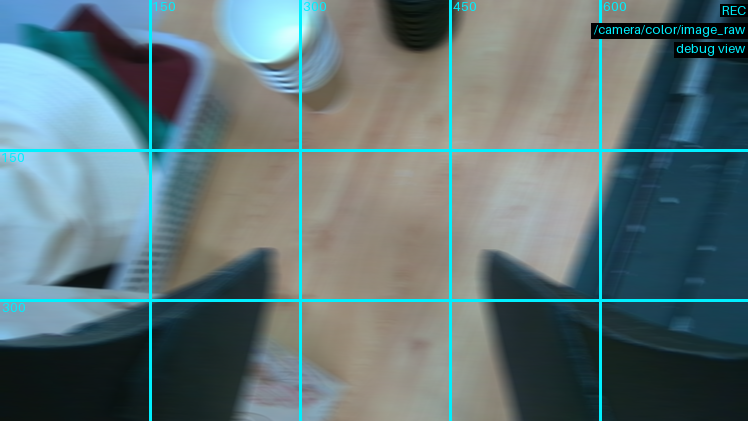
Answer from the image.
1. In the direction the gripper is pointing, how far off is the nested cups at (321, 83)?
~30.3 centimetres
